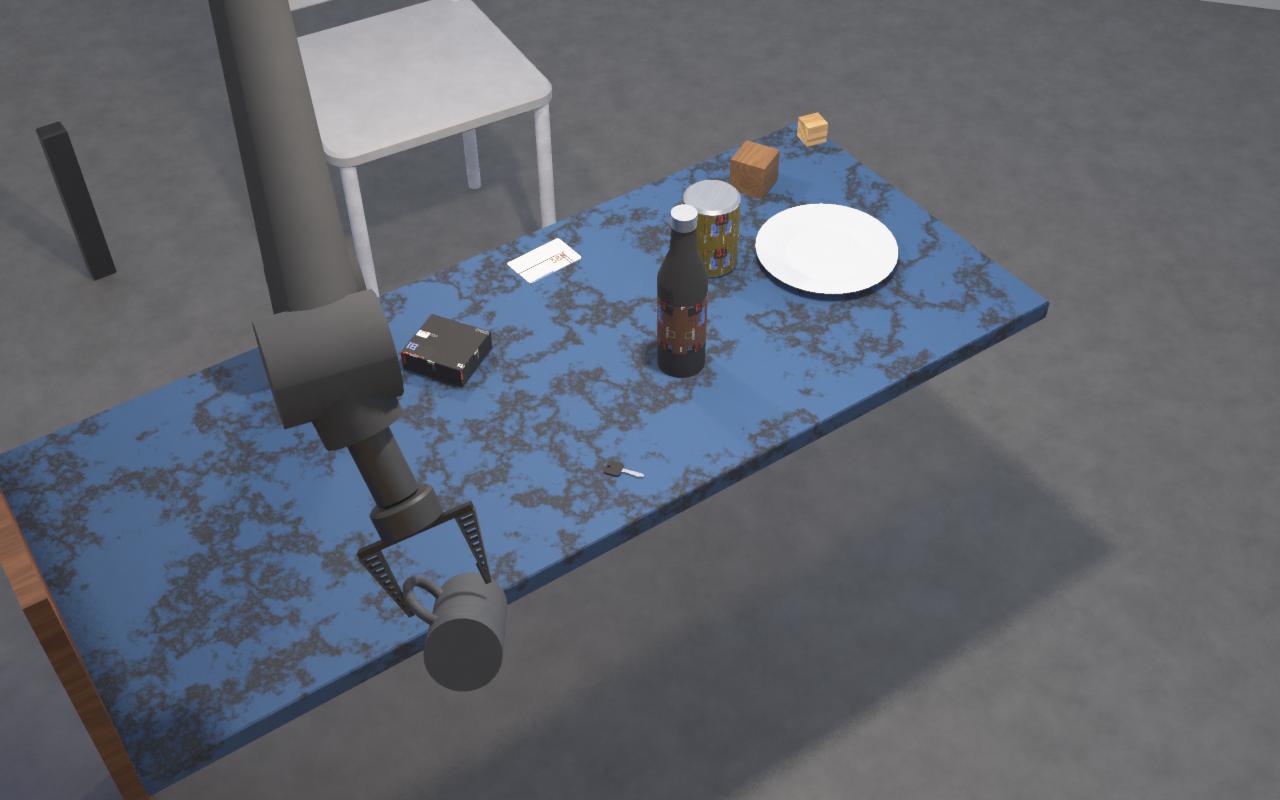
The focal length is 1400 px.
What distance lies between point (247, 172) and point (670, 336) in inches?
23.06

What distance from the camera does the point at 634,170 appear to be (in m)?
3.150

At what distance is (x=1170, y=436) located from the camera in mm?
2563

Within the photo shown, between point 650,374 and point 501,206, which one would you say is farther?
point 501,206

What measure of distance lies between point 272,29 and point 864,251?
0.878 meters

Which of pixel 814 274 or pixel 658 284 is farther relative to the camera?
pixel 814 274

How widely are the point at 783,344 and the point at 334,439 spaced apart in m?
0.732

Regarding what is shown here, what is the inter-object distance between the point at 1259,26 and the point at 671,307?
2616 mm

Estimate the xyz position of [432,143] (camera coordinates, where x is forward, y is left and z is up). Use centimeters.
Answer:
(322.8, 47.9, 59.3)

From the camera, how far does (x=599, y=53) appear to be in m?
3.497

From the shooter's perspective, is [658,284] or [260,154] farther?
[658,284]

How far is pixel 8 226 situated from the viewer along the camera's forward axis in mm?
3020

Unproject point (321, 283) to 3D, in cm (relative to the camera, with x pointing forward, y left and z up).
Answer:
(118.5, 27.0, 9.9)

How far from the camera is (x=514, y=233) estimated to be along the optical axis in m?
2.993

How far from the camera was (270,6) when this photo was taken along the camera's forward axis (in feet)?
4.306

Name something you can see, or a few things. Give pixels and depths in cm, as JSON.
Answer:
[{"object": "box", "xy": [446, 350], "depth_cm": 170.9}, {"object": "cube", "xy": [812, 129], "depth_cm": 203.7}]

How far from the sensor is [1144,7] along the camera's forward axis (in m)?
3.640

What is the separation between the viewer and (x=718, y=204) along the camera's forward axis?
1.780 m
